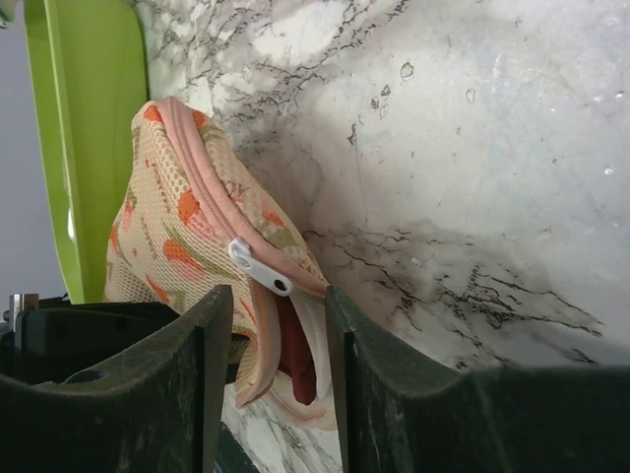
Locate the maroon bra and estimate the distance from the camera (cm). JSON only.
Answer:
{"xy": [296, 360], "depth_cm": 17.5}

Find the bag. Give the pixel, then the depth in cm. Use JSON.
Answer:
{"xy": [171, 217], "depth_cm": 18.4}

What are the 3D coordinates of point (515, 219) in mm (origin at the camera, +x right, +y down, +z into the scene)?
(59, -5, 129)

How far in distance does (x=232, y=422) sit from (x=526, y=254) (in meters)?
0.288

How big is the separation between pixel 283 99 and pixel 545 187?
0.138m

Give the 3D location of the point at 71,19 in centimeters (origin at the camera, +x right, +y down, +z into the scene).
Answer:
(-19.5, -17.4, 33.1)

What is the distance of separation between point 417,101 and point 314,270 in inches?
2.85

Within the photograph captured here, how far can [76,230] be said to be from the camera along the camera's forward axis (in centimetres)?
36.1

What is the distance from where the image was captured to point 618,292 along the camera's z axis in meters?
0.110

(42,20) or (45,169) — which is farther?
(45,169)

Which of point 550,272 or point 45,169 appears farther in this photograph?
point 45,169

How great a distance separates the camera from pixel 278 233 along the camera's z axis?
0.166 m

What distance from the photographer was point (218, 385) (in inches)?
4.54

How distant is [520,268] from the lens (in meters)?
0.129

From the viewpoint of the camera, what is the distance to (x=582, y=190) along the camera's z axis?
0.371 ft

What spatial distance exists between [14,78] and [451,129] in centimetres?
79.5

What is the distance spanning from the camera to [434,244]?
15.4 cm

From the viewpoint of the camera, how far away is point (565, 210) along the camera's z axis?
0.117m
